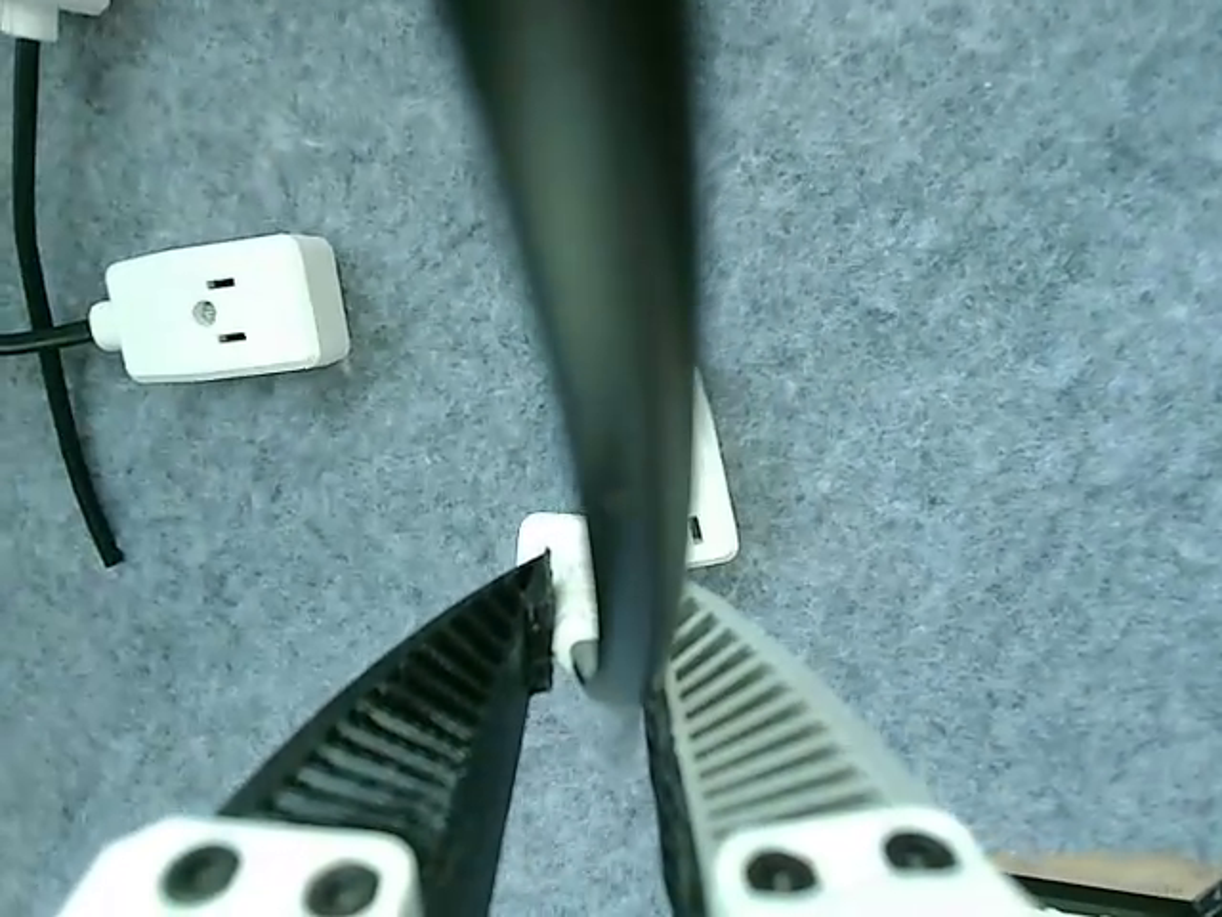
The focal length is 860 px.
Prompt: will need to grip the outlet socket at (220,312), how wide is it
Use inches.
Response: 1.1 in

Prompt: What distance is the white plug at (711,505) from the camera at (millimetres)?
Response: 201 mm

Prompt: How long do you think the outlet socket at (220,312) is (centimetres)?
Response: 5.6 cm

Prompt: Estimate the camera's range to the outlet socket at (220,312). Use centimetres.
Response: 18.8 cm

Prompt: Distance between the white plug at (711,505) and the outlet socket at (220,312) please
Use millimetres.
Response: 117 mm

